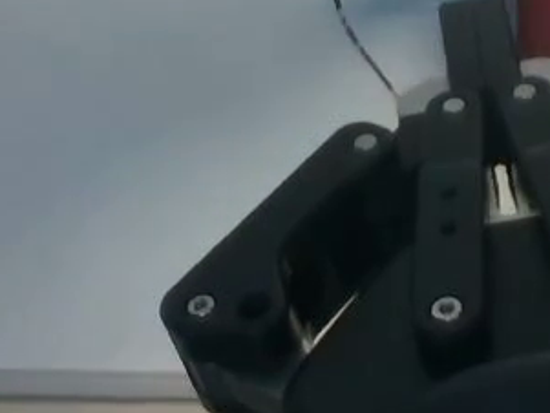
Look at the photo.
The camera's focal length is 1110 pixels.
Say the depth of the surface at <335, 110>. In cm, please.
Answer: 31.3 centimetres.
How far into the scene is the surface at <52, 245>, counting from the camera (cm)?
Answer: 33.6 centimetres.
If I'm looking through this camera, how far away is the surface at <351, 150> (cm)?
Answer: 18.9 centimetres.
